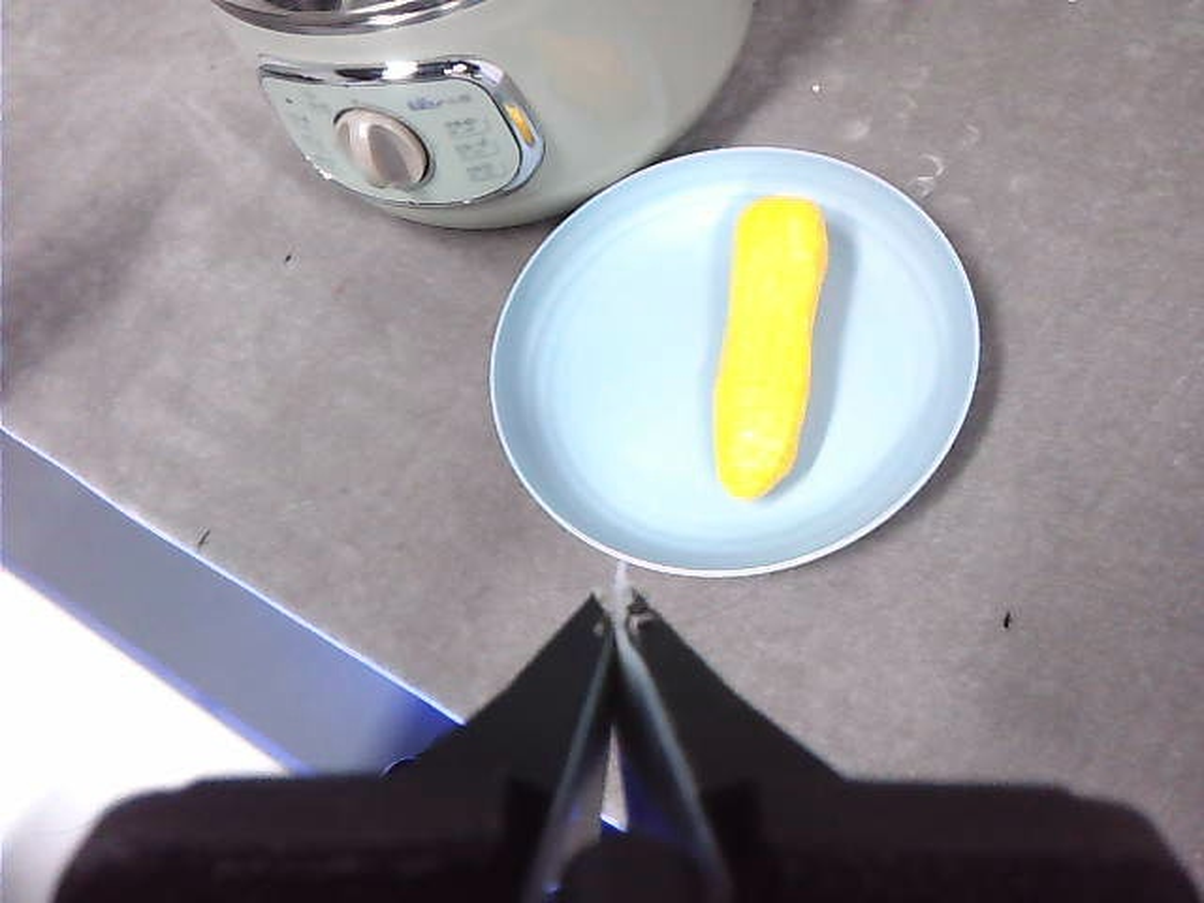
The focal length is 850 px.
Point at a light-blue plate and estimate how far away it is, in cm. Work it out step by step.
Pixel: (608, 339)
Edges: (491, 362), (977, 362)
Size in pixels = 977 - 491 = 486 px
Real size ≈ 20.0 cm
Distance = focal length × real size / size in pixels = 850 × 20.0 / 486 = 35.0 cm
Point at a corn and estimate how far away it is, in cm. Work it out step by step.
Pixel: (779, 254)
Edges: (748, 496), (787, 198)
Size in pixels = √((787 - 748)² + (496 - 198)²) = 301 px
Real size ≈ 12.5 cm
Distance = focal length × real size / size in pixels = 850 × 12.5 / 301 = 35.3 cm
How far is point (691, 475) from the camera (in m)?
0.351
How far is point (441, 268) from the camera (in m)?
0.434
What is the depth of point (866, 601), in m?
0.320
